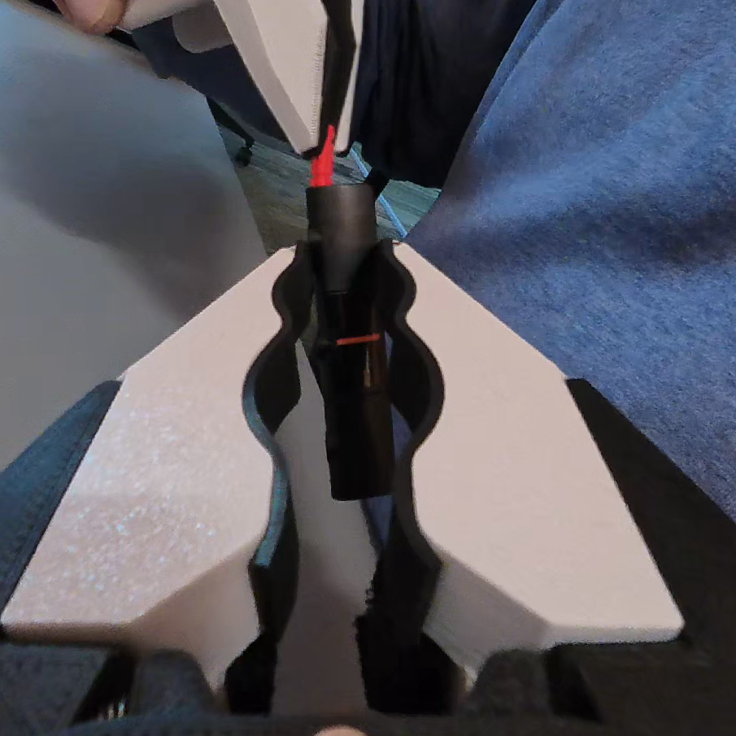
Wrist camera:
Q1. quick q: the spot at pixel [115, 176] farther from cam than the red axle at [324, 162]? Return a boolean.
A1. true

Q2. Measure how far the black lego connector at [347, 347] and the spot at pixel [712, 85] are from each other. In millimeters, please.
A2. Around 161 millimeters.

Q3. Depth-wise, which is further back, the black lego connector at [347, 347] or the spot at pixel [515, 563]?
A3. The black lego connector at [347, 347] is further.

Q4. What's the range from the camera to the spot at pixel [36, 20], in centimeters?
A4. Its depth is about 38.6 centimeters.

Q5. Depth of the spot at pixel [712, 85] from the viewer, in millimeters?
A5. That's 212 millimeters.

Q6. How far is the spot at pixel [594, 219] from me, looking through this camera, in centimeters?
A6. Depth: 22.8 centimeters.

